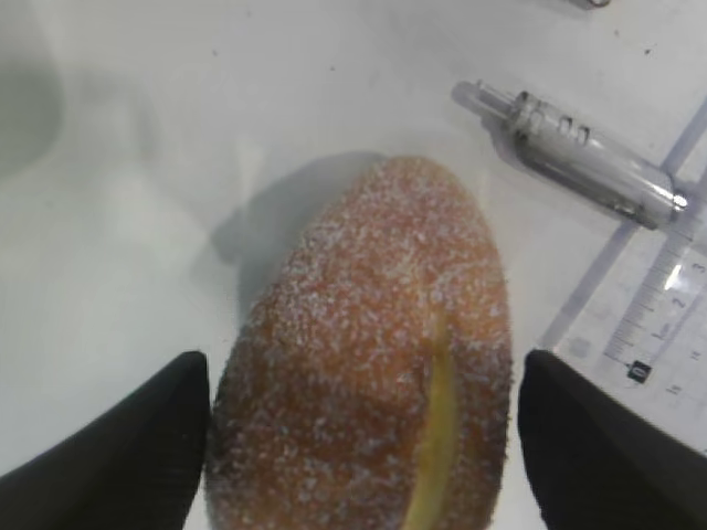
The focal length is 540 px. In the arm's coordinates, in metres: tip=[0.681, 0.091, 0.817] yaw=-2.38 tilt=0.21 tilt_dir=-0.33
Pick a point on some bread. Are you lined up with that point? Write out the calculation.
Bread: pixel (370, 354)
Going straight down, the gripper lands at: (364, 390)
Offset right in the picture ≈ 0.002 m
Offset up in the picture ≈ 0.016 m
Picture right, in the arm's axes = (cos(yaw), sin(yaw)) = (cos(-2.38), sin(-2.38)) = (-0.724, -0.690)
Picture up, in the arm's axes = (-sin(yaw), cos(yaw)) = (0.690, -0.724)
Move = offset right × picture right + offset up × picture up = 0.002 × (-0.724, -0.690) + 0.016 × (0.690, -0.724) = (0.010, -0.013) m
Target = tip + move = (0.681, 0.091) + (0.010, -0.013) = (0.691, 0.078) m
Distance to move = √(0.010² + (-0.013)²) = 0.016 m
Lined up (within 0.02 m)? 0.016 < 0.02, so yes
